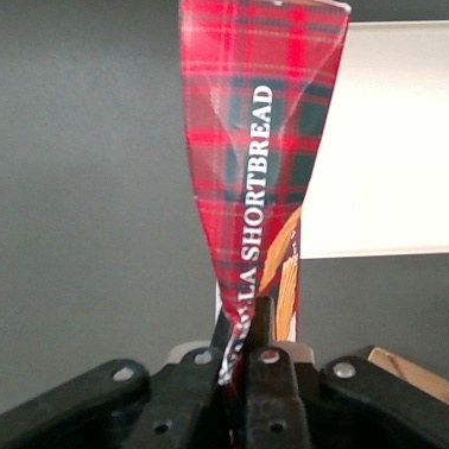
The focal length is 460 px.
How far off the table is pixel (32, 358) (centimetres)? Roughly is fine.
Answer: About 0cm.
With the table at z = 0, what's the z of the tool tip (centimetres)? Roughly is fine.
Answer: About 37cm.
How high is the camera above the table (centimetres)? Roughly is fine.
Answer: About 53cm.
